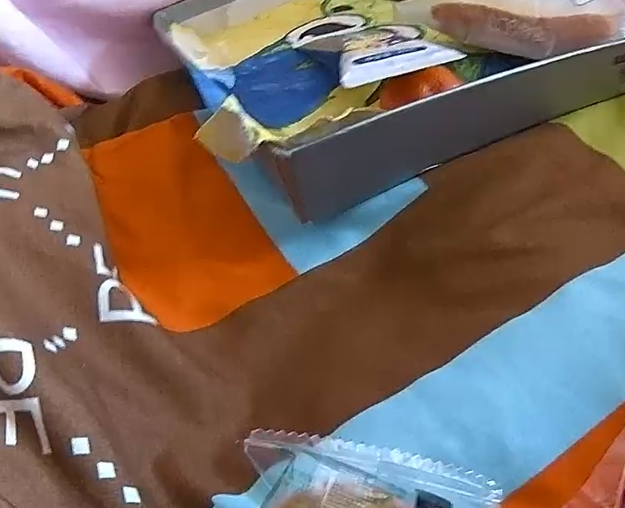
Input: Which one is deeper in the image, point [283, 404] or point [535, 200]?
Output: point [535, 200]
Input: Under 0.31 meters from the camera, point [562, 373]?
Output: yes
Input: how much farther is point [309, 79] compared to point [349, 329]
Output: 0.117 meters
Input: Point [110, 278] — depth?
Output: 0.195 meters
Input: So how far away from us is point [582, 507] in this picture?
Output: 0.136 meters
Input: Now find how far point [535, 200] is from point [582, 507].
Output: 0.120 meters
